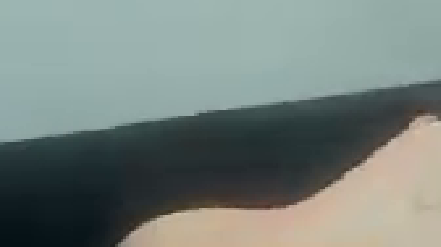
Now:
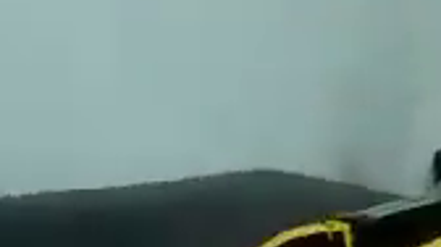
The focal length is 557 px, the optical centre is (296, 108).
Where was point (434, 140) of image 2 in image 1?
out of view
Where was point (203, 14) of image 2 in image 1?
out of view
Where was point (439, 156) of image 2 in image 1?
out of view
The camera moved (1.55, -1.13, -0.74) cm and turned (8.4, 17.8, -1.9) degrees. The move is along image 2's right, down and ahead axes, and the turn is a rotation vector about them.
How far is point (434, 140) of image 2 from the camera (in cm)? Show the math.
In image 1: out of view, so can't triangulate
Estimated depth: about 126.8 cm
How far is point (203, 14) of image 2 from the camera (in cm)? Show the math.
In image 1: out of view, so can't triangulate
Estimated depth: about 63.4 cm
